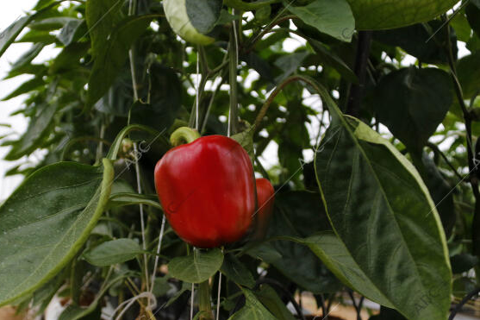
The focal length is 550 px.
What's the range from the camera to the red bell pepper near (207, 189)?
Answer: 0.439 m.
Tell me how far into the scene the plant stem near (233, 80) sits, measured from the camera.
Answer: 0.489 m.
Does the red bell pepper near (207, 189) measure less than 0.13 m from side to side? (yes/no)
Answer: Yes.
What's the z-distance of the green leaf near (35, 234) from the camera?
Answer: 0.379 m.
